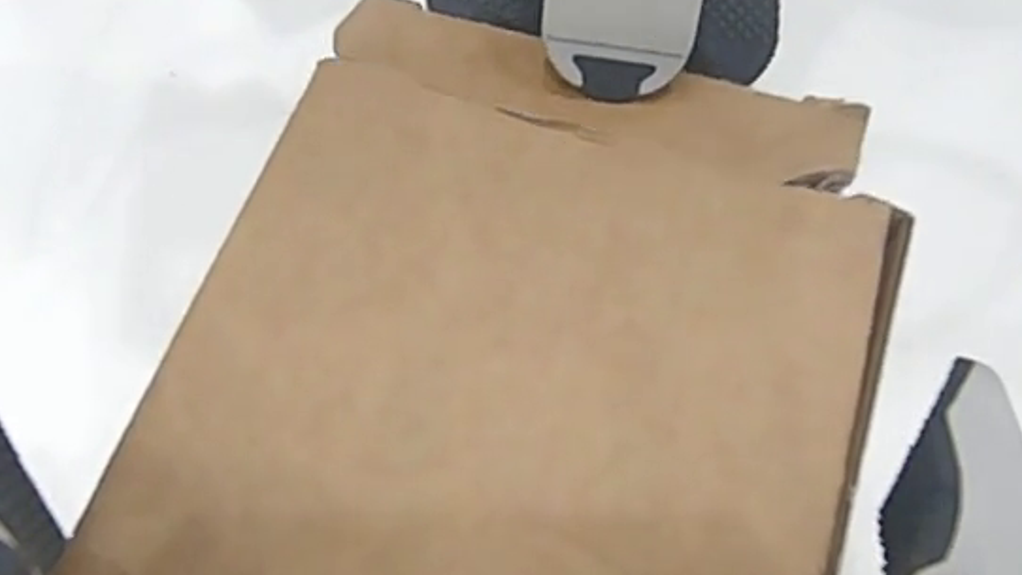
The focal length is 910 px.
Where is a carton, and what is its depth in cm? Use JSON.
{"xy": [496, 517], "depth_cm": 10.5}
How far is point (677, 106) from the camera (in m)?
0.138
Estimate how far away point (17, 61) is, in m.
0.238
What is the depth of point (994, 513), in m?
0.095
